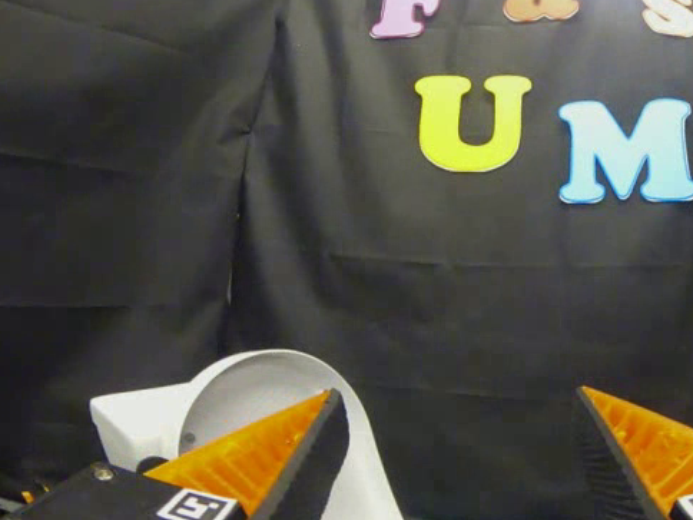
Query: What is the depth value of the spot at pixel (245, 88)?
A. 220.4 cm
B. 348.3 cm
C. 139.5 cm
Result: C.
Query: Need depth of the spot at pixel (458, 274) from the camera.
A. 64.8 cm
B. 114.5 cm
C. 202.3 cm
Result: B.
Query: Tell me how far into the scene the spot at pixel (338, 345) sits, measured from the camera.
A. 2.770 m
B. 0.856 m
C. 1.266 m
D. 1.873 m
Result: C.
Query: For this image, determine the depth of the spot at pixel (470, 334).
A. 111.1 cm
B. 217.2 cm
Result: A.
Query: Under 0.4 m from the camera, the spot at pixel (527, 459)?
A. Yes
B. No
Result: B.
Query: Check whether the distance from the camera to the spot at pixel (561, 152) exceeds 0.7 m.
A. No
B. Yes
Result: B.
